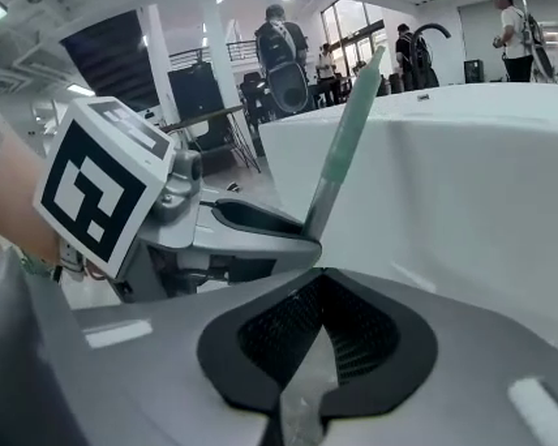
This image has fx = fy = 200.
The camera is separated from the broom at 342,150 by 13 cm.
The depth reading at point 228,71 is 217 cm.
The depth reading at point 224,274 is 14 cm.
